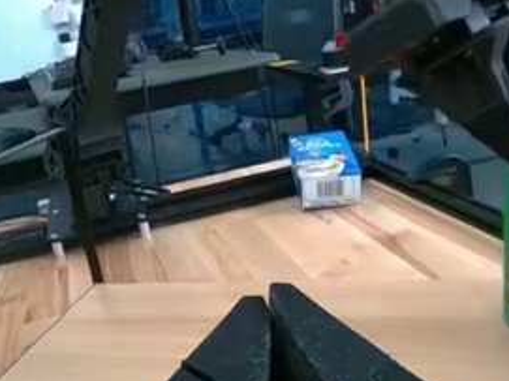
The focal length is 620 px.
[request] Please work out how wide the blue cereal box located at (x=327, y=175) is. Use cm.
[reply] 7.8 cm
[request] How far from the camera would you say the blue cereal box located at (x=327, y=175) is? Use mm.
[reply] 710 mm
